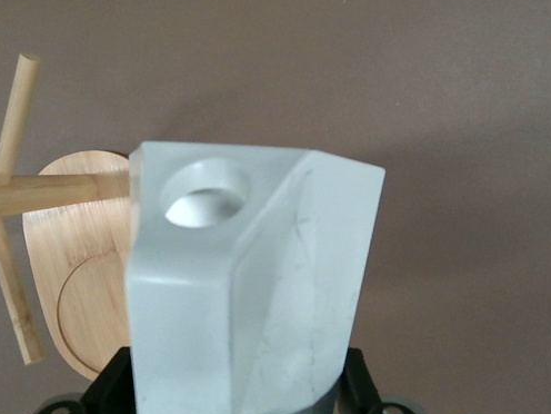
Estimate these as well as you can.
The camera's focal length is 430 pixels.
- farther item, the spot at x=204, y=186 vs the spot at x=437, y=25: spot at x=437, y=25
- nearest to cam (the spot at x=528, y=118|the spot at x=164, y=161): spot at x=164, y=161
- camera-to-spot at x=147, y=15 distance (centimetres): 37.7
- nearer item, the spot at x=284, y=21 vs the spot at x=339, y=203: spot at x=339, y=203
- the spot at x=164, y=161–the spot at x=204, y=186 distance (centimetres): 1.3
